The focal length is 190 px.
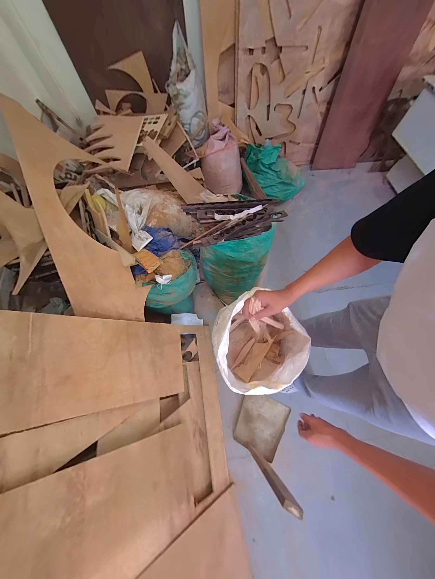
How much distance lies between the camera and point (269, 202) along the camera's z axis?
38.92 inches

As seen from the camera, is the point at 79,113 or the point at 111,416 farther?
the point at 79,113

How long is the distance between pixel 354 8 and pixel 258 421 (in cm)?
286.1

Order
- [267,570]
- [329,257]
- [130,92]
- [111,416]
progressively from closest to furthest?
1. [329,257]
2. [111,416]
3. [267,570]
4. [130,92]

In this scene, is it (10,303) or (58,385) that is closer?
(58,385)

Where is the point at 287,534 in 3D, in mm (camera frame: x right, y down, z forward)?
(350, 1233, 950)

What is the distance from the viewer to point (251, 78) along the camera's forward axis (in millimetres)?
1404

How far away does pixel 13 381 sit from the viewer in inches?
23.42

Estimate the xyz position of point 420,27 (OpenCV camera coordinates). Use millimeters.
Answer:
(1430, -1841, 1329)

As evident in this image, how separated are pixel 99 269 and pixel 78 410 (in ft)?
1.912

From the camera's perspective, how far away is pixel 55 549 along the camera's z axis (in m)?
0.530

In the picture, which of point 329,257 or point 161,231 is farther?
point 161,231

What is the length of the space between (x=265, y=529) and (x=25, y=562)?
99.9 cm

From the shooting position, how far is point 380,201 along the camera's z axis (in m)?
1.770

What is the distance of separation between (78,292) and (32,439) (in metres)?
0.544

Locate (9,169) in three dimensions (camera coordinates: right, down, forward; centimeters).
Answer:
(-104.2, -60.1, 94.5)

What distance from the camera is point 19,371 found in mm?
612

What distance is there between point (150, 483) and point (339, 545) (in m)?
1.036

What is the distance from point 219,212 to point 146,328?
706 millimetres

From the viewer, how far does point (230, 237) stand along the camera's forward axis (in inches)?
35.54

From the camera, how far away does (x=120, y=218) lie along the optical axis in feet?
3.543

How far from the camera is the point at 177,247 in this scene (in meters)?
1.058

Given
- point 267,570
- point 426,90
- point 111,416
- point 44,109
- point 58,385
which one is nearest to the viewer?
point 58,385
